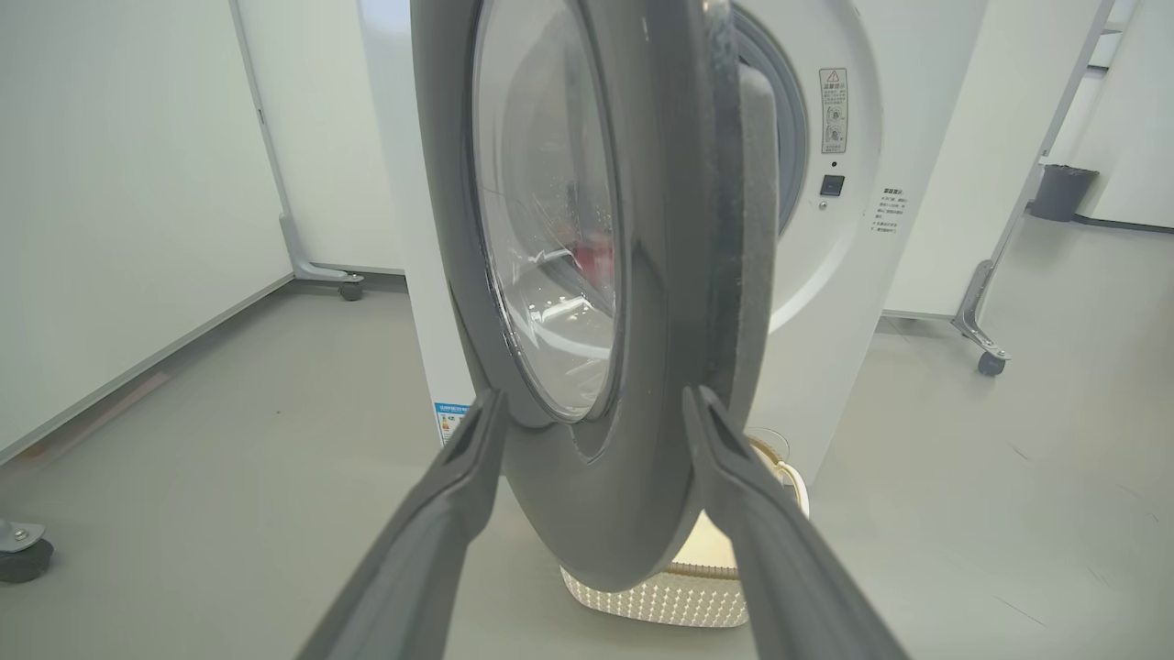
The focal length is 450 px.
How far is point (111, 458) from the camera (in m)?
0.645
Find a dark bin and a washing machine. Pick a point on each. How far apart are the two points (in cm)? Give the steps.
Dark bin: at (1066, 181), depth ≈ 236.3 cm
Washing machine: at (634, 175), depth ≈ 11.3 cm
Difference in the image plane ≈ 280.1 cm
Depth difference = 236.3 - 11.3 = 225.0 cm
Distance = √(difference in the image plane² + depth difference²) = √(280.1² + 225.0²) = 359.3 cm
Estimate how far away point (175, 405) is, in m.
0.759
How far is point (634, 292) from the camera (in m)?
0.125
